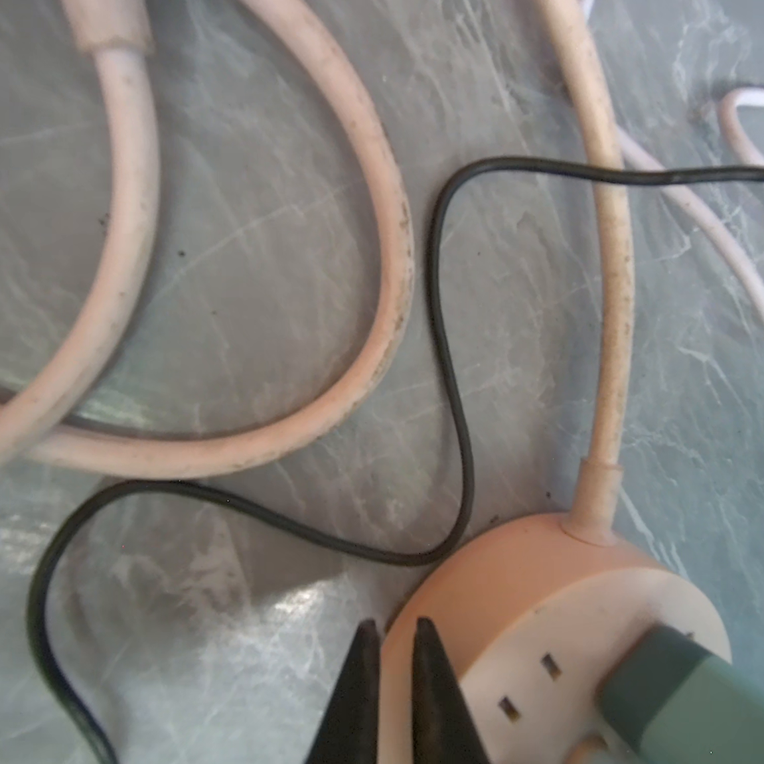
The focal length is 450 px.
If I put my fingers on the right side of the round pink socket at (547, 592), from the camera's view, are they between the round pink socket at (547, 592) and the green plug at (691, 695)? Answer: yes
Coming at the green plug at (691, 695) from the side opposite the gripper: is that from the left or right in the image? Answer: right
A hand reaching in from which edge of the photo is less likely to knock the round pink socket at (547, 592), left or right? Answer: left
